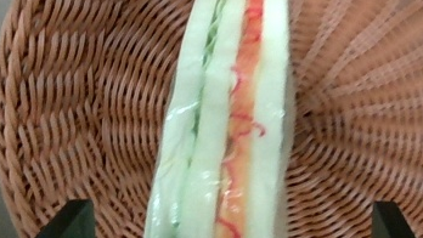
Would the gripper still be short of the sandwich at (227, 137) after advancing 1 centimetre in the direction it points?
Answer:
Yes
